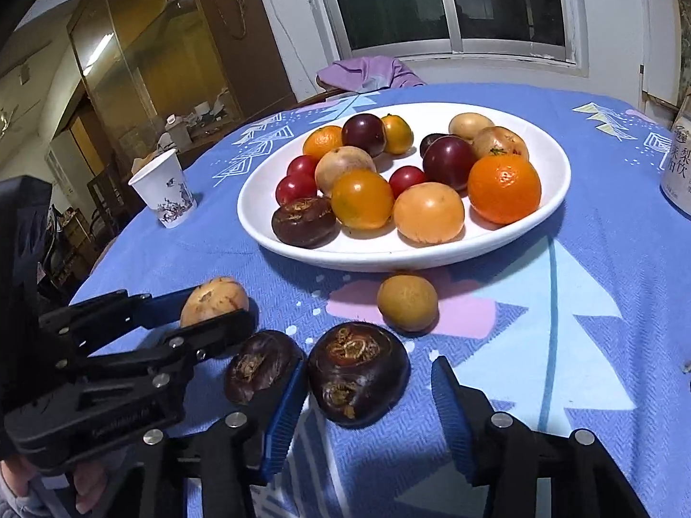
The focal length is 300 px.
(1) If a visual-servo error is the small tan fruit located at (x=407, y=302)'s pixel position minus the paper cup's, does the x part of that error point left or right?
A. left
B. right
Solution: B. right
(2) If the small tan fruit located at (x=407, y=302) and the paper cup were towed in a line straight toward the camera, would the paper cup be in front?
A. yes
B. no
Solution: B. no
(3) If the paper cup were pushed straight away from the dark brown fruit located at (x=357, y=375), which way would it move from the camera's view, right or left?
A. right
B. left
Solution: B. left
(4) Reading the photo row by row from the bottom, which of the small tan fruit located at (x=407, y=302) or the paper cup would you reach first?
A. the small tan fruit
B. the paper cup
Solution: A. the small tan fruit
